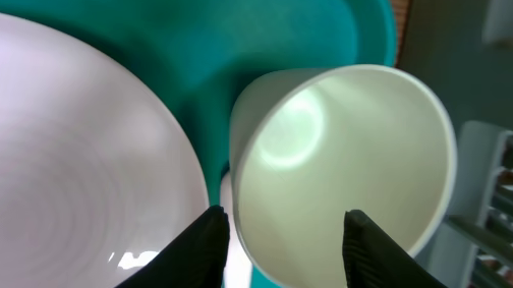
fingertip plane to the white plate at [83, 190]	0.054 m
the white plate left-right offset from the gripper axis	0.098 m left
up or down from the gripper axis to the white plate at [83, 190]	down
